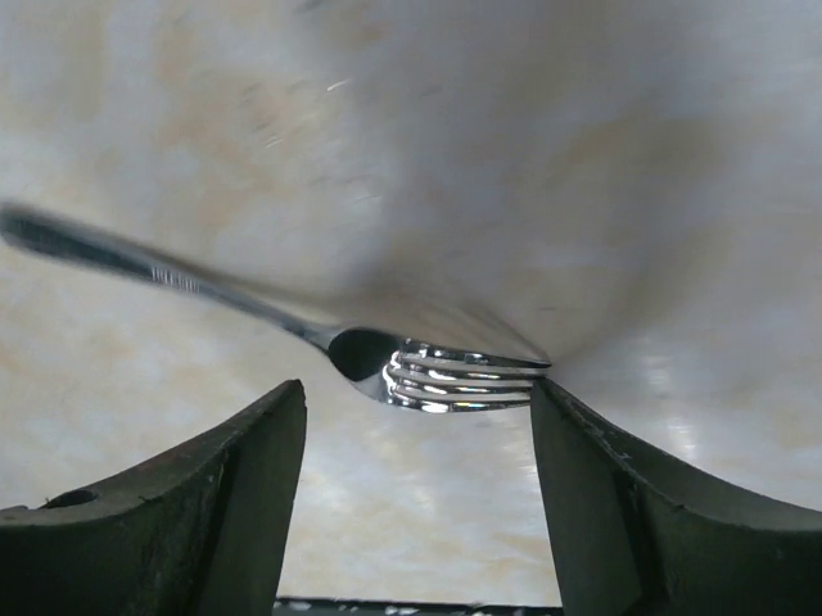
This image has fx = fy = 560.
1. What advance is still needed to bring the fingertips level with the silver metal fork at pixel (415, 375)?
0.008 meters
